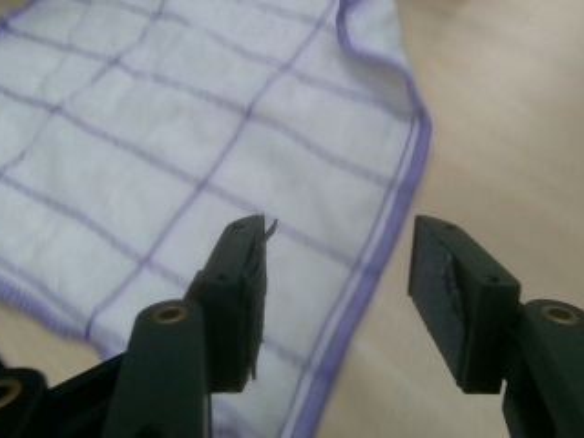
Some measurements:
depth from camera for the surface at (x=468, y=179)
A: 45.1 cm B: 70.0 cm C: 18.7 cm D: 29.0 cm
C
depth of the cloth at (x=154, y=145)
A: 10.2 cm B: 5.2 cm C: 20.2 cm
C
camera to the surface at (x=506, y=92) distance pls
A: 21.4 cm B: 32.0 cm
A
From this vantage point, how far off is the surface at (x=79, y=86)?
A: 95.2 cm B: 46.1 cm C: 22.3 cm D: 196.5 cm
C
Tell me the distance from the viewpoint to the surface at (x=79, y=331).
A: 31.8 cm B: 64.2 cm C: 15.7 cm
C
